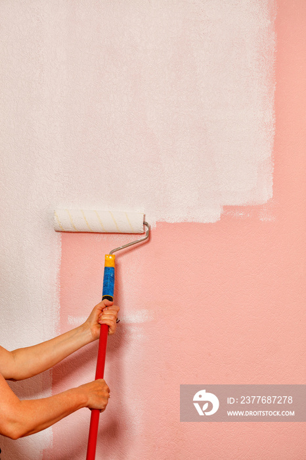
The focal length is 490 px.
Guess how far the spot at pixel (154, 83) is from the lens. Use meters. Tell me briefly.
Close to 1.42 metres.

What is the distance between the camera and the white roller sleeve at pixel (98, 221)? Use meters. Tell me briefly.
I'd estimate 1.38 metres.

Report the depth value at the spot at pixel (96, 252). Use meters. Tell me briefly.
That's 1.43 metres.

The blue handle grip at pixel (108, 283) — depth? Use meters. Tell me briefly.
Maybe 1.31 metres.

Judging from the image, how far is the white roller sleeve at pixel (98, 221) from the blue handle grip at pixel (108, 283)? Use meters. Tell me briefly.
My estimate is 0.19 metres.

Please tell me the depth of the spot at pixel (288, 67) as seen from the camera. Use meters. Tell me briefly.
1.45 metres from the camera.

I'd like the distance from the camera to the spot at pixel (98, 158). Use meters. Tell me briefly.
Close to 1.42 metres.

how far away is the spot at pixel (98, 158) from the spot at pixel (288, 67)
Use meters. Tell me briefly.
The distance is about 0.62 metres.

